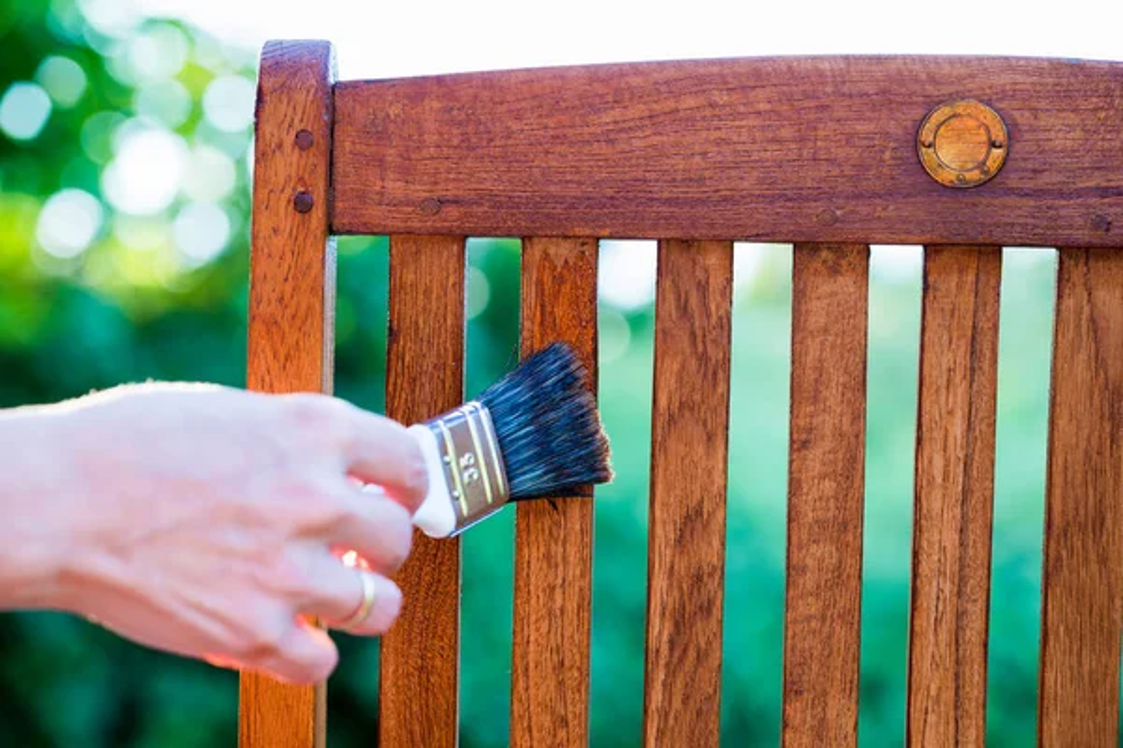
Now find how far the vertical wooden slat near (953, 498) is from the dark bristle near (549, 425). [centimetres]
=> 15.0
From the camera, how far is the paintbrush near (513, 444), in centimetres?
=> 59.3
Tell me the distance from the viewpoint to the dark bristle near (549, 425). [centimetres]
=> 60.1
Quick check: width of the paintbrush near (513, 444), in centimetres?
=> 4.1
Determine the physical width of the vertical wooden slat near (953, 498). [centimetres]
=> 2.7
What would you say the width of the dark bristle near (549, 425) is, in centimetres?
=> 4.8
How far off is the wooden slat near (427, 561) from the paintbrush near (513, 444), in centimetres?
=> 7.3
